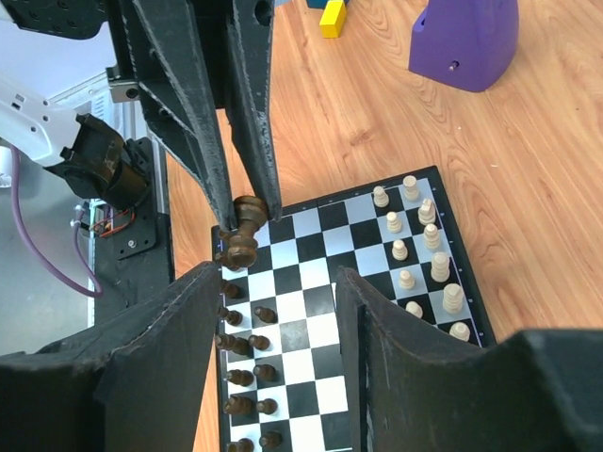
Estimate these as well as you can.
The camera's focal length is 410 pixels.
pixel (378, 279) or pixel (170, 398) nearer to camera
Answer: Pixel (170, 398)
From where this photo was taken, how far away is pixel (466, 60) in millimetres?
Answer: Around 468 mm
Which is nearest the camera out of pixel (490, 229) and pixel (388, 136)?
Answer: Pixel (490, 229)
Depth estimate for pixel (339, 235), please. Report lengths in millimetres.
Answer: Around 459 mm
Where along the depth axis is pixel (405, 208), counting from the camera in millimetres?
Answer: Around 449 mm
